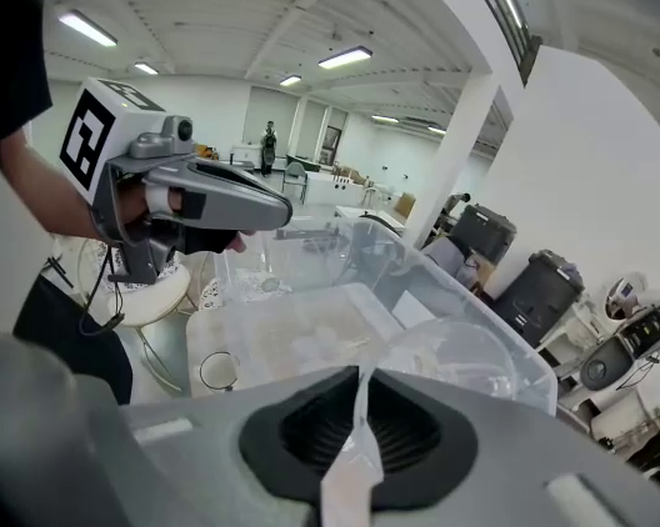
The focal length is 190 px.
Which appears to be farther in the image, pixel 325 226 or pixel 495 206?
pixel 495 206

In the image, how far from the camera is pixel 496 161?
5.364 feet

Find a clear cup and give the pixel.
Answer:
(464, 349)

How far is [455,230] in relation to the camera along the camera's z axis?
1680mm

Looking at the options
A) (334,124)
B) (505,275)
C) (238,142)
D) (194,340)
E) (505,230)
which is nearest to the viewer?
(194,340)

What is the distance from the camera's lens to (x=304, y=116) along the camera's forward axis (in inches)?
197.07

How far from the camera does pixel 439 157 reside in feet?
5.068

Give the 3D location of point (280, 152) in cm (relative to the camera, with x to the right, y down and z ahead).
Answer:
(-160.5, -342.2, 549.6)

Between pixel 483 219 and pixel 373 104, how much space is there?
484.7 cm

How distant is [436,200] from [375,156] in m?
4.839

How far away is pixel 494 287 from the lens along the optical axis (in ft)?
5.960

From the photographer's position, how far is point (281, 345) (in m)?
0.479

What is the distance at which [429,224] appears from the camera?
1844 millimetres

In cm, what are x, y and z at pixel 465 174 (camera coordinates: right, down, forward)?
(343.3, -242.7, 391.7)

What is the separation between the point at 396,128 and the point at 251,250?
6.235 metres

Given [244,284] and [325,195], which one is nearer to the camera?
[244,284]

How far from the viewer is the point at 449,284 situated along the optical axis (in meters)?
0.367

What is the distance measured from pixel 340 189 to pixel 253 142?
3.090 metres
